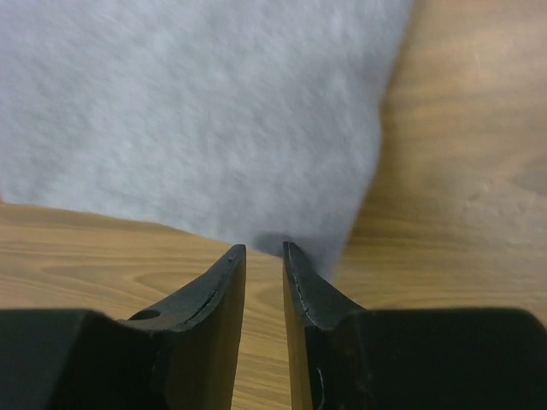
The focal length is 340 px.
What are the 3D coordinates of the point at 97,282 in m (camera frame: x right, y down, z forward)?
(-0.132, 0.056, 0.248)

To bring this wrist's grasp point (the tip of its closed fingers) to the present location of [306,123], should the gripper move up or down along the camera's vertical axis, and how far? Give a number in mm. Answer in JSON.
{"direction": "up", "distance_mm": 57}

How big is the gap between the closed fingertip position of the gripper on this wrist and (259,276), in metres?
0.047

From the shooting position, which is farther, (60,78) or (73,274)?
(73,274)

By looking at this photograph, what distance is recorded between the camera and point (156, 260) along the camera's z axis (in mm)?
218

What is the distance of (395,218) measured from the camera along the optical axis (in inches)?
6.05

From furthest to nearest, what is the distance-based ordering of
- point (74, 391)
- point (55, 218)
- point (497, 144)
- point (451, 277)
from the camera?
point (55, 218)
point (451, 277)
point (497, 144)
point (74, 391)

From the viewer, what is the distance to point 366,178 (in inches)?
5.88

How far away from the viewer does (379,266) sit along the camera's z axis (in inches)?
6.45

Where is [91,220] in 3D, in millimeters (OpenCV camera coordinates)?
(-126, 9, 229)

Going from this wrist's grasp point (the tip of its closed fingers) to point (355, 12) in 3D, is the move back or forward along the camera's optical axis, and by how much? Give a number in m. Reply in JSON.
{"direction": "back", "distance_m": 0.021}

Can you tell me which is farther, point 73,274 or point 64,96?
point 73,274

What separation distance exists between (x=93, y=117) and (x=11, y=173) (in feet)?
0.281

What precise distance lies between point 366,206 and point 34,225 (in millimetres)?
248

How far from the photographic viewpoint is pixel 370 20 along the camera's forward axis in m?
0.129

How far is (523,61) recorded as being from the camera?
0.120 m

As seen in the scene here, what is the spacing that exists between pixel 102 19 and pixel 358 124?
0.467ft

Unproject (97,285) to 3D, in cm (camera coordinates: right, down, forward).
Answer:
(-13.3, 5.8, 25.0)

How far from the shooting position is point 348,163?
151mm

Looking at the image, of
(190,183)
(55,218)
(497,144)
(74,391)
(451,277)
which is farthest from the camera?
(55,218)

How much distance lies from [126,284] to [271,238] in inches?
4.87

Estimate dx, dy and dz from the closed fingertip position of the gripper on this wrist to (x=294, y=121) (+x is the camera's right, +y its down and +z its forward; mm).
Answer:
(14, -58, 4)

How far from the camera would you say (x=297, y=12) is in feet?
0.444

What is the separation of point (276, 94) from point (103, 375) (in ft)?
0.452

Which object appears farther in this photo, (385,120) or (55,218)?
(55,218)

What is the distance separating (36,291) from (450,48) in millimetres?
338

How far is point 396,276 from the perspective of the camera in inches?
6.38
